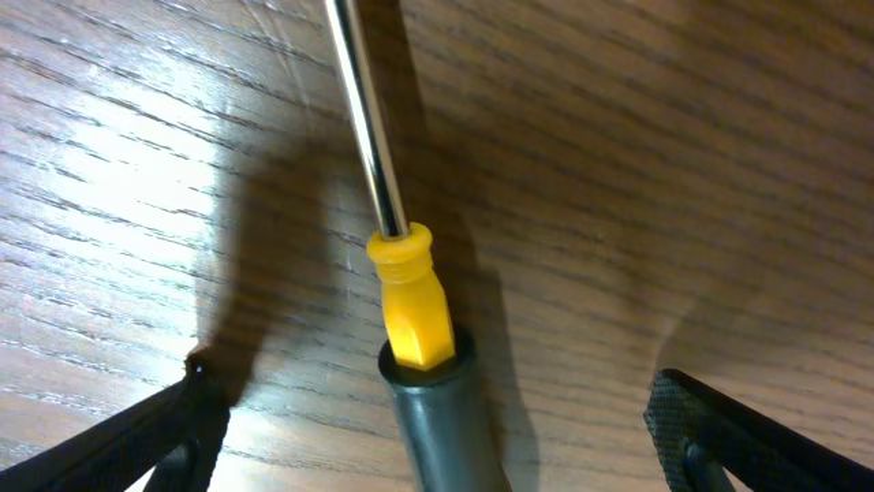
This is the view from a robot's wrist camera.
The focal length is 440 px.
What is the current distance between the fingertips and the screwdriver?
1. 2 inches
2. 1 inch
2
